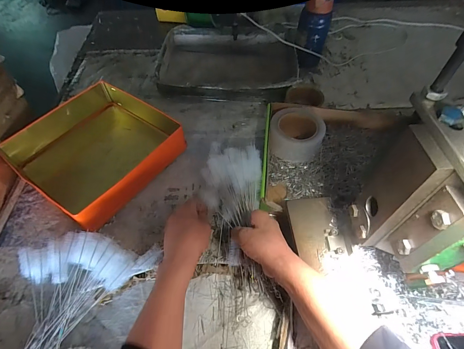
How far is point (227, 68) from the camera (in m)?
0.714
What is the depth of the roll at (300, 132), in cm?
56.8
